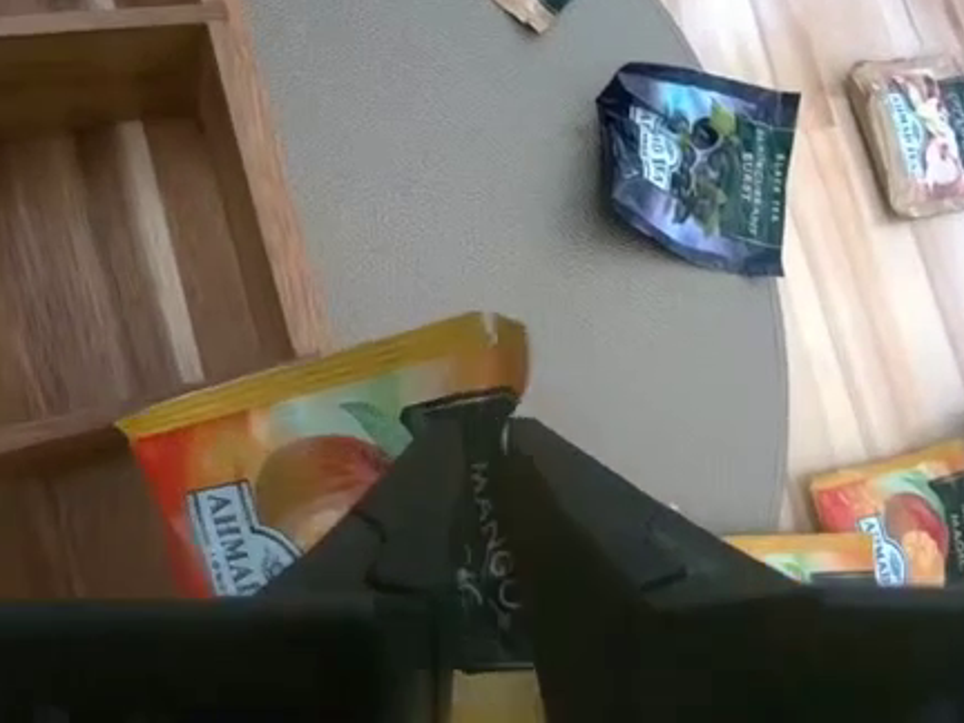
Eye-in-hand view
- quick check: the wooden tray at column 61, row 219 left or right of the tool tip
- left
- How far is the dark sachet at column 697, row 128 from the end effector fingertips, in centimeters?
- approximately 17.1 cm
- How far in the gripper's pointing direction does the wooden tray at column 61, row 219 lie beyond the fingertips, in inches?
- approximately 2.8 in
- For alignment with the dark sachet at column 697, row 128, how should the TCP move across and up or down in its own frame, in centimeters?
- 8.0 cm to the right, then 3.3 cm up
